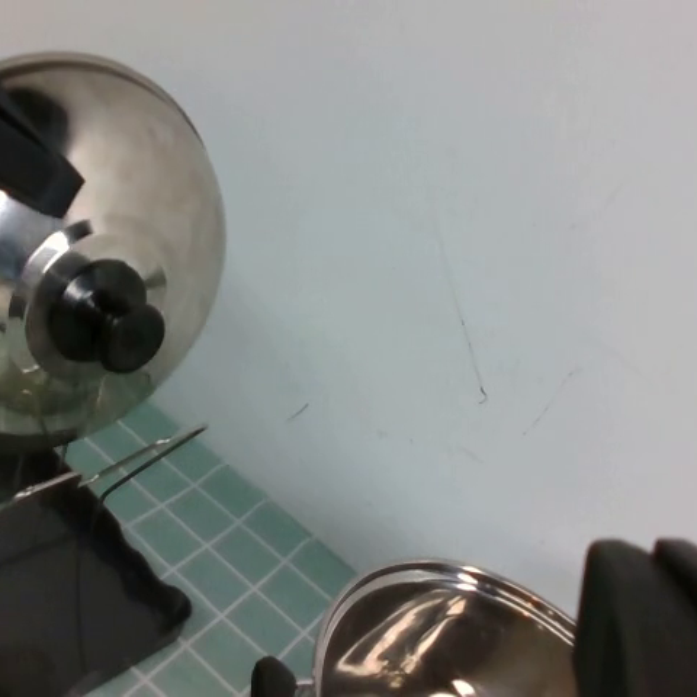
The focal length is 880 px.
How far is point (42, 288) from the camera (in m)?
0.419
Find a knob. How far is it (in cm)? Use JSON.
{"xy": [103, 320], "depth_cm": 43.4}
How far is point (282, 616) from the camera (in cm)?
62.9
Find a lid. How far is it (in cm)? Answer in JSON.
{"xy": [3, 327], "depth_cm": 41.8}
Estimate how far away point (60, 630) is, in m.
0.541
